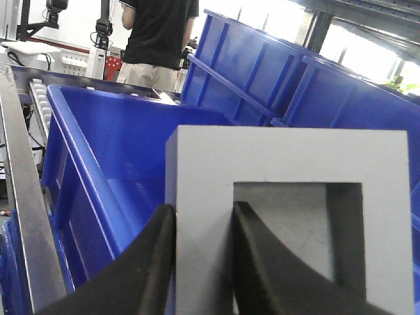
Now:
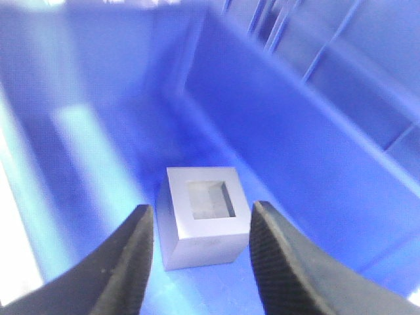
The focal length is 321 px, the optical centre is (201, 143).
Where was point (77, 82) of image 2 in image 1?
[116, 155]
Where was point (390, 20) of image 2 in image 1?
hidden
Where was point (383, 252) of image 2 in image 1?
out of view
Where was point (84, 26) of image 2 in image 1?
[133, 113]
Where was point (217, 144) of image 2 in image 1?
hidden
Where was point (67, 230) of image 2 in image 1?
hidden
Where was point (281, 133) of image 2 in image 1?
hidden
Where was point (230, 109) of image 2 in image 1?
hidden
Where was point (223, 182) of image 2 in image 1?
hidden
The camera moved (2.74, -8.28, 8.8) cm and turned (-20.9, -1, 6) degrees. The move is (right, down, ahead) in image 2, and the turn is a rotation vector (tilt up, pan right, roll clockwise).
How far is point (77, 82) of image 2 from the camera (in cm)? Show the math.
In image 1: (116, 155)
Lens distortion: small
Corrected for the turn = (116, 155) rotated by (20.9, 1, -6) degrees = (113, 44)
Disparity in y = 44 - 82 = -38 px
Pixels from centre = 44 - 143 = -99 px
Depth = (focal length · move down - pixels from centre · move ahead) / disparity = (321 · (-8.28) - (-99) · 8.8) / (-38) = (-2657.88 - (-871.2)) / (-38) = -1786.68 / (-38) = 47.0 cm
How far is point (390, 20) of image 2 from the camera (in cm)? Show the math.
In image 1: hidden, so can't triangulate
Depth ≈ 46.5 cm
